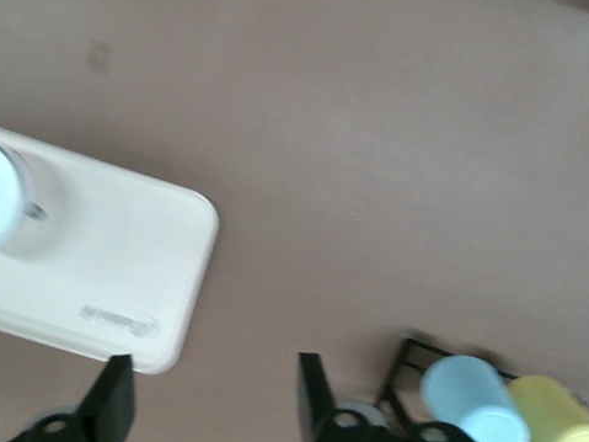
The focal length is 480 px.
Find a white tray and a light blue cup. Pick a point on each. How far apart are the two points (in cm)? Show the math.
White tray: pixel (98, 282), depth ≈ 54.4 cm
Light blue cup: pixel (465, 393), depth ≈ 43.7 cm
Difference in the image plane ≈ 38.0 cm
Depth difference = 54.4 - 43.7 = 10.7 cm
Straight-line distance = √(difference in the image plane² + depth difference²) = √(38.0² + 10.7²) = 39.5 cm
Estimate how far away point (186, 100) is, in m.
0.519
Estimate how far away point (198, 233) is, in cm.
53.6
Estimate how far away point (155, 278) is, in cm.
54.3
